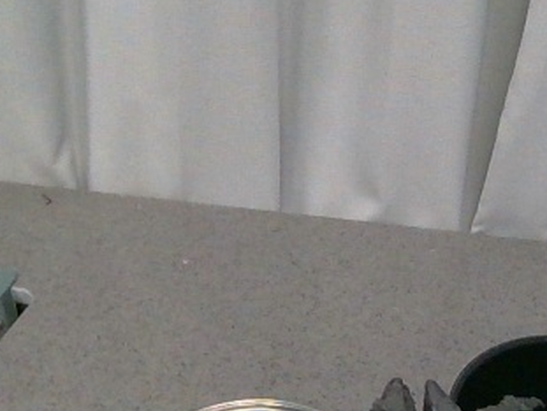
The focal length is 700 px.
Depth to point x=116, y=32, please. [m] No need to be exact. 0.67 m
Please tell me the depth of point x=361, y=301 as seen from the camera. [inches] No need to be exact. 23 in
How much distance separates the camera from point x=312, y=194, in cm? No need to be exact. 72 cm
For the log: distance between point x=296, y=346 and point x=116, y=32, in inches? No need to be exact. 13 in
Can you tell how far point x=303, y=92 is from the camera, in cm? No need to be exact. 68 cm
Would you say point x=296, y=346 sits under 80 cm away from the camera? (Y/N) Y
